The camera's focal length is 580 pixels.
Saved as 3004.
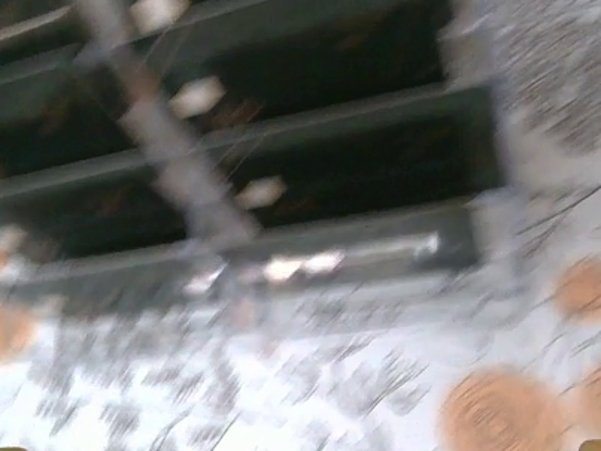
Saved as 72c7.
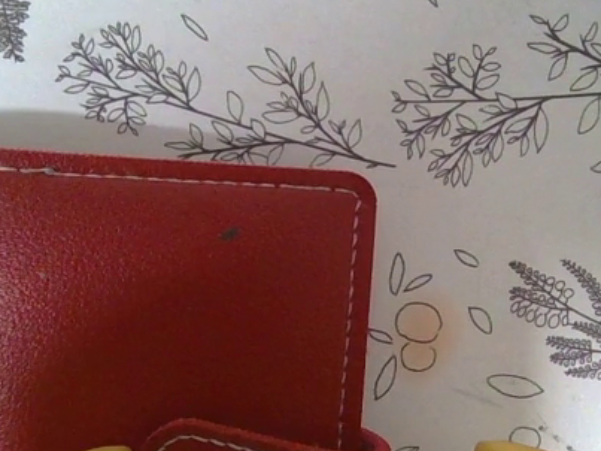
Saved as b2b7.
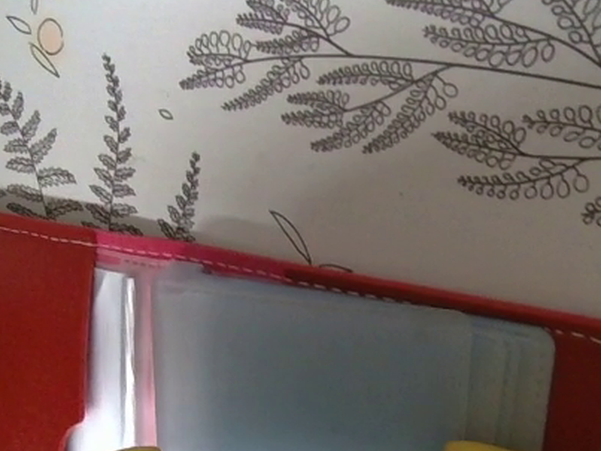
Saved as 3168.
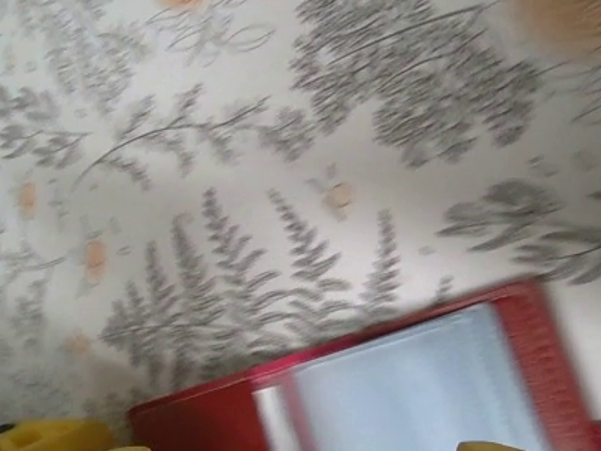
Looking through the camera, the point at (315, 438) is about 7.5 in away.
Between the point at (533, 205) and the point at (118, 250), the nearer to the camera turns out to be the point at (533, 205).
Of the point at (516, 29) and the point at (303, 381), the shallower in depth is the point at (516, 29).
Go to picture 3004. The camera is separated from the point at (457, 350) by 8.0 in.
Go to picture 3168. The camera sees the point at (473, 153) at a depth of 6.5 in.
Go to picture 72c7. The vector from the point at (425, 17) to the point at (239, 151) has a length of 1.6 in.
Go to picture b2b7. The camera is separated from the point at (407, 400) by 3.7 in.
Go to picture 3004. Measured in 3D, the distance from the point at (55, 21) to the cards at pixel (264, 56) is 2.4 in.
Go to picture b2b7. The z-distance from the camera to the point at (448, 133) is 3.6 in.
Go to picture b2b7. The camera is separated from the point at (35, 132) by 5.1 in.
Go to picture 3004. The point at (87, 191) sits 7.5 in from the camera.
